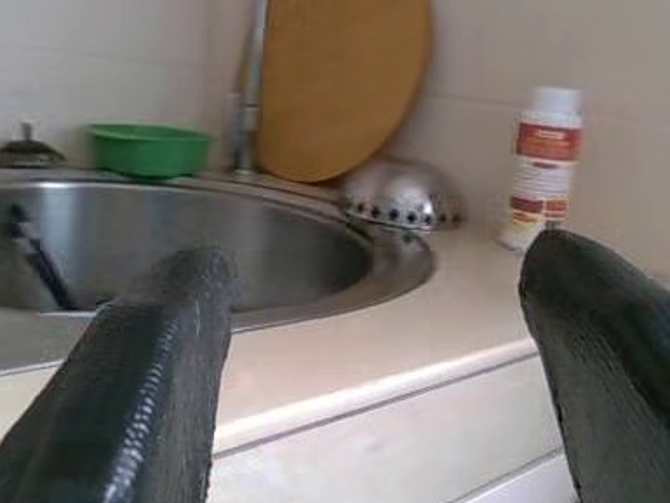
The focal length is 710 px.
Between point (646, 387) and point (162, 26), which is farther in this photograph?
point (162, 26)

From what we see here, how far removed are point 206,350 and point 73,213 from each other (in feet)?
2.122

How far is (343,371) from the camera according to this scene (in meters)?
0.300

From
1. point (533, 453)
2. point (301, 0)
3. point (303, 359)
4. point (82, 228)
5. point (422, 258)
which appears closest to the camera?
point (303, 359)

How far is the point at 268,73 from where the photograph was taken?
33.14 inches

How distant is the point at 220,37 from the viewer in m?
0.847

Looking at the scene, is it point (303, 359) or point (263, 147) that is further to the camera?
point (263, 147)

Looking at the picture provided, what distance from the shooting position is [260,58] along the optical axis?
2.706 feet

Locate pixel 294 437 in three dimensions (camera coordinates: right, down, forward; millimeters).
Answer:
(-15, 68, 263)

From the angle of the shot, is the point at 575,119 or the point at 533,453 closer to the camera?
the point at 533,453

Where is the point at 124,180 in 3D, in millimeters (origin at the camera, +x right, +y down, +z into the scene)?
(-218, -74, 719)

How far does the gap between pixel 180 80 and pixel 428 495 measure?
0.637m

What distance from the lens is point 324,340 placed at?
13.13 inches

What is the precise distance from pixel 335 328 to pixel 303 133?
0.486 metres

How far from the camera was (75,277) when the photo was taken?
0.672 meters

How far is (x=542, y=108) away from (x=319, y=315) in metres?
0.302

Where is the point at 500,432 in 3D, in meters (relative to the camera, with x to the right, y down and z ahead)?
(0.083, 0.090, 0.358)

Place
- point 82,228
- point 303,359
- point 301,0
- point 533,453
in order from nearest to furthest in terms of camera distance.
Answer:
point 303,359, point 533,453, point 82,228, point 301,0

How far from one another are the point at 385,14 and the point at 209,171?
265mm

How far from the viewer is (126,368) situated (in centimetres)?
6.5

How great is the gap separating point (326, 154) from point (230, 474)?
1.861 ft

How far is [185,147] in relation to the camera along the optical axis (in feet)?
2.432

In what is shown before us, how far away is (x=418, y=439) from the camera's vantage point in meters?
0.313
